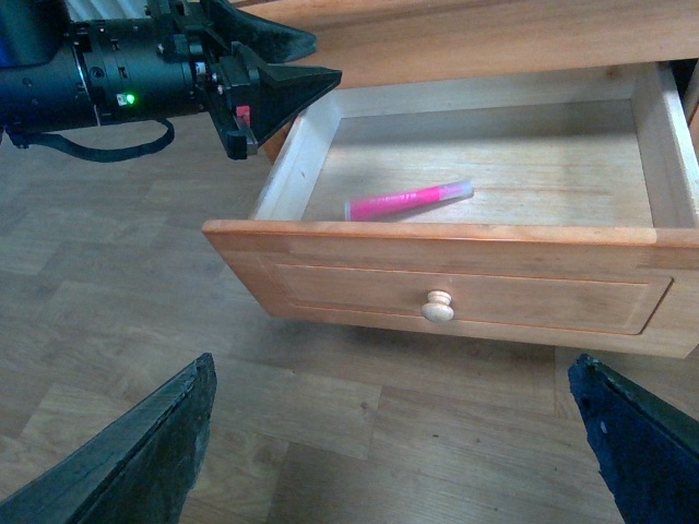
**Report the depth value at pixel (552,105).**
48.3 centimetres

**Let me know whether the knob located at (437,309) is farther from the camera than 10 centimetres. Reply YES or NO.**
YES

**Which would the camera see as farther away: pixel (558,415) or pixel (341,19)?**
pixel (558,415)

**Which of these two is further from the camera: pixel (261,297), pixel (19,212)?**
pixel (19,212)

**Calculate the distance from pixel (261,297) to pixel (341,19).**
25.1 centimetres

